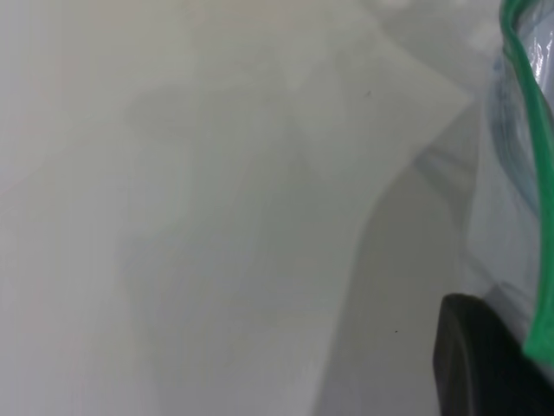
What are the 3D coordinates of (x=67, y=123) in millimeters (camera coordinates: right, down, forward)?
(-132, -56, 329)

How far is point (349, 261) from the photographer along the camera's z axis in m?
0.293

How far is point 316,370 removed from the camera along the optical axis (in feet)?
0.880

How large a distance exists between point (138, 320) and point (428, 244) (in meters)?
0.162

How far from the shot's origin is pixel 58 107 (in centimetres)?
33.3

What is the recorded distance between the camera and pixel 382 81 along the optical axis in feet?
1.128

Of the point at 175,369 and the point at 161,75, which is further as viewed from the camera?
the point at 161,75

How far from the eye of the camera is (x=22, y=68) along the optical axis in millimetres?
345

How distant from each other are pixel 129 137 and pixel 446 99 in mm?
199

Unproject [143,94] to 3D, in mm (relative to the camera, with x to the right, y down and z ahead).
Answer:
(-89, -76, 340)

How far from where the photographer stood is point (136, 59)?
1.152 ft

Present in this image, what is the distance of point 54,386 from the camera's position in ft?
0.873

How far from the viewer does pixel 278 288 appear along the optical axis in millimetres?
286

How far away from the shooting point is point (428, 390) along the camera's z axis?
26.5 cm

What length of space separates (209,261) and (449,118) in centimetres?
17.1

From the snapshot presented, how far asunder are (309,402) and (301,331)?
35 millimetres

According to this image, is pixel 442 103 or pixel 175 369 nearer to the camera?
pixel 175 369

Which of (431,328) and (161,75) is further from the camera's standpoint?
(161,75)

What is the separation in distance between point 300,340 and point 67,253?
136 millimetres

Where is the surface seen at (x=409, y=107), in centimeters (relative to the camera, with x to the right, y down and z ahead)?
(8.0, -6.8, 33.5)

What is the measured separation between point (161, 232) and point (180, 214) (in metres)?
0.015
